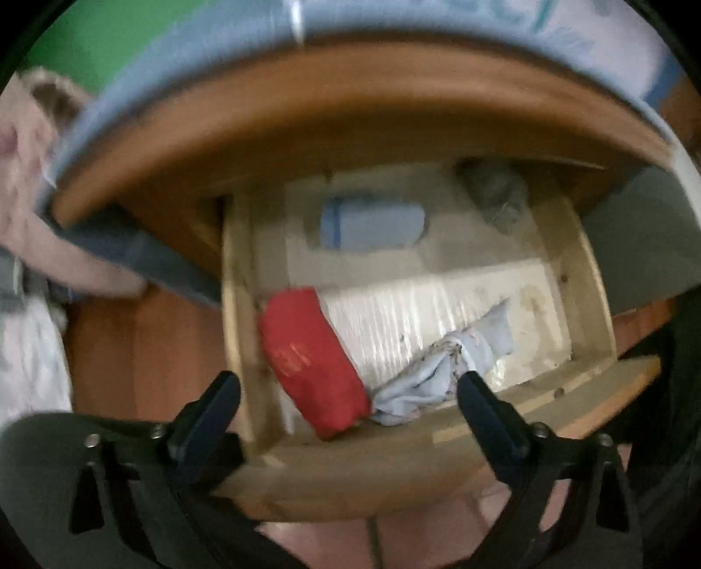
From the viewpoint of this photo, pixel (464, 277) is 0.28 m away.
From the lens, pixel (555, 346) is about 0.25 m away.
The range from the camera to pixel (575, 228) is 0.21 m.
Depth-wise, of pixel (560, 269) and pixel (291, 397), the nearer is pixel (291, 397).
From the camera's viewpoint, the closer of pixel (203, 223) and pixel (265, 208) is pixel (203, 223).
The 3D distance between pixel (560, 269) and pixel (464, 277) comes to 0.13 m.
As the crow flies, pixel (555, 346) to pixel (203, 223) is 0.39 m.
